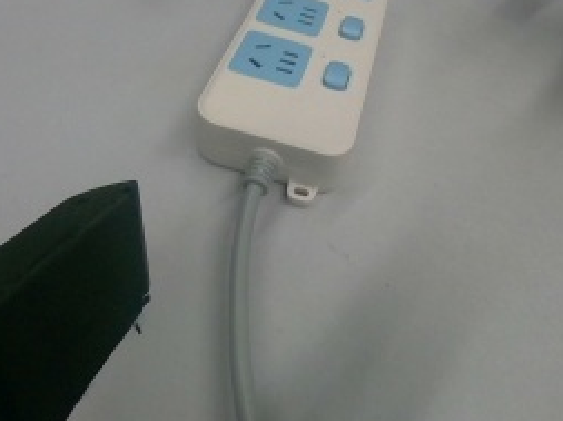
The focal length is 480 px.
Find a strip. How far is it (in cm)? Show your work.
Location: (292, 65)
Edge pixels: (229, 45), (365, 88)
Apparent span = √((365 - 229)² + (88 - 45)²) = 143 px
Physical span ≈ 6.9 cm
Distance = focal length · physical span / apparent span = 480 · 6.9 / 143 = 23.2 cm
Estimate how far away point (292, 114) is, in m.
0.211
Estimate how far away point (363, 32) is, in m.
0.259
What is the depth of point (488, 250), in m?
0.220
